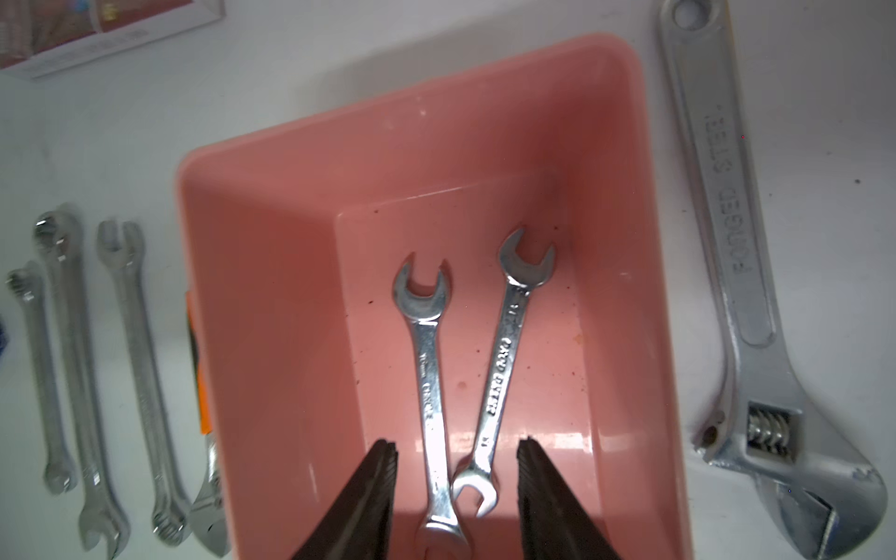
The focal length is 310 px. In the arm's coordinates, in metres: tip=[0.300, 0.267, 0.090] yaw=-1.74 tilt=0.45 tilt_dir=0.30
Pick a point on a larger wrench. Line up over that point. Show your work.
Larger wrench: at (766, 436)
Going straight down, the gripper lands at: (483, 365)
Offset right in the picture ≈ 0.134 m
Offset up in the picture ≈ -0.021 m
Picture right, in the arm's axes = (cos(yaw), sin(yaw)) = (cos(-1.74), sin(-1.74)) = (-0.168, -0.986)
Picture up, in the arm's axes = (-sin(yaw), cos(yaw)) = (0.986, -0.168)
Move = offset right × picture right + offset up × picture up = 0.134 × (-0.168, -0.986) + (-0.021) × (0.986, -0.168) = (-0.043, -0.129) m
Target = tip + move = (0.300, 0.267) + (-0.043, -0.129) = (0.257, 0.138) m
Distance to move = √((-0.043)² + (-0.129)²) = 0.136 m
Lined up before moving (within 0.02 m)? 0.136 ≥ 0.02, so no
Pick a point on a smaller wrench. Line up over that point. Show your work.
Smaller wrench: at (119, 251)
Going straight down, the gripper lands at: (483, 365)
Offset right in the picture ≈ -0.268 m
Offset up in the picture ≈ 0.060 m
Picture right, in the arm's axes = (cos(yaw), sin(yaw)) = (cos(-1.74), sin(-1.74)) = (-0.168, -0.986)
Picture up, in the arm's axes = (-sin(yaw), cos(yaw)) = (0.986, -0.168)
Move = offset right × picture right + offset up × picture up = -0.268 × (-0.168, -0.986) + 0.060 × (0.986, -0.168) = (0.104, 0.254) m
Target = tip + move = (0.300, 0.267) + (0.104, 0.254) = (0.404, 0.521) m
Distance to move = √(0.104² + 0.254²) = 0.274 m
Lined up before moving (within 0.02 m)? 0.274 ≥ 0.02, so no
